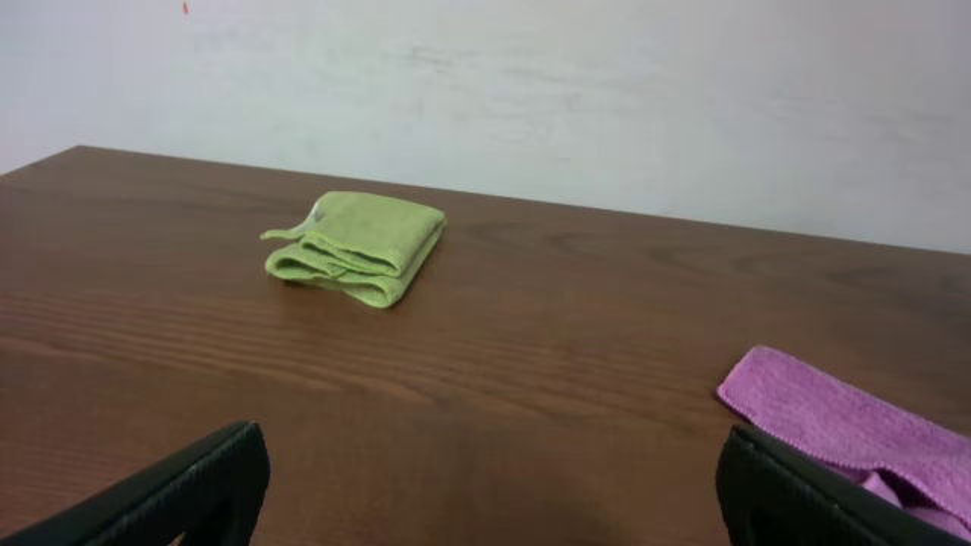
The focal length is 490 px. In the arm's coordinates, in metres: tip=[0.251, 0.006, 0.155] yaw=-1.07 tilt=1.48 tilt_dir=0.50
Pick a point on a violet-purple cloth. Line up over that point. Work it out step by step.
Violet-purple cloth: pixel (874, 442)
Where the gripper would land: below the picture
Gap right in the picture ~ 0.279 m
Gap up in the picture ~ 0.161 m
Picture right, in the arm's axes = (cos(yaw), sin(yaw)) = (cos(-1.07), sin(-1.07)) = (0.480, -0.877)
Picture up, in the arm's axes = (-sin(yaw), cos(yaw)) = (0.877, 0.480)
Move = gap right * picture right + gap up * picture up = 0.279 * (0.480, -0.877) + 0.161 * (0.877, 0.480) = (0.275, -0.167) m
Goal = tip + move = (0.251, 0.006) + (0.275, -0.167) = (0.526, -0.161) m
Distance to move = sqrt(0.275**2 + (-0.167)**2) = 0.322 m
Already lined up (within 0.02 m)? 0.322 >= 0.02, so no
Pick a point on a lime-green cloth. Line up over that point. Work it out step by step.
Lime-green cloth: pixel (366, 237)
Where the gripper would land: below the picture
Gap right in the picture ~ -0.094 m
Gap up in the picture ~ 0.313 m
Picture right, in the arm's axes = (cos(yaw), sin(yaw)) = (cos(-1.07), sin(-1.07)) = (0.480, -0.877)
Picture up, in the arm's axes = (-sin(yaw), cos(yaw)) = (0.877, 0.480)
Move = gap right * picture right + gap up * picture up = -0.094 * (0.480, -0.877) + 0.313 * (0.877, 0.480) = (0.229, 0.233) m
Goal = tip + move = (0.251, 0.006) + (0.229, 0.233) = (0.480, 0.239) m
Distance to move = sqrt(0.229**2 + 0.233**2) = 0.327 m
Already lined up (within 0.02 m)? 0.327 >= 0.02, so no
